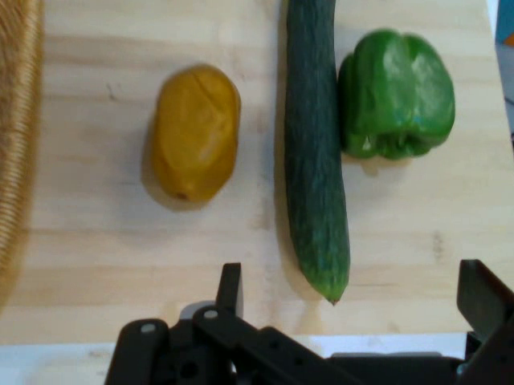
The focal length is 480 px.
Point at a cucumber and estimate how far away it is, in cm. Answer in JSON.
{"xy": [315, 190], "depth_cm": 30.4}
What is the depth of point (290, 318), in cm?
31.7
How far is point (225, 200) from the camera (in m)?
0.334
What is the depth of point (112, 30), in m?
0.359
